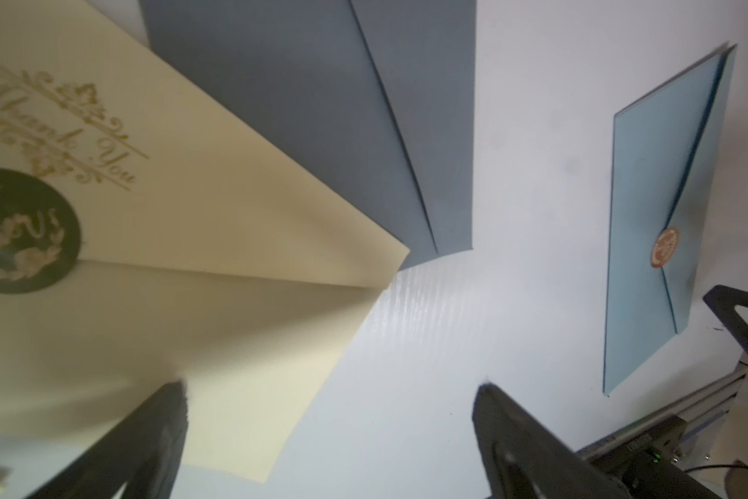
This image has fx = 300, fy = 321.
**A puck slides from the envelope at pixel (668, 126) horizontally toward the right border of the image. Will it go over the image's central vertical line?**
no

**If the envelope were pushed to the left in the image, would it end up nearer the photo's centre?**
yes

